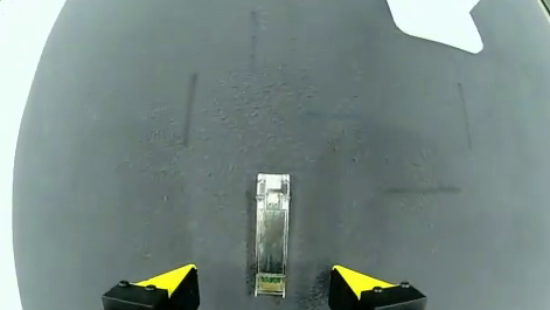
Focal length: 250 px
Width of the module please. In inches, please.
0.6

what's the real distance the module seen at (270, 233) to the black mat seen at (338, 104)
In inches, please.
2.8

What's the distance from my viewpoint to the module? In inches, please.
4.3

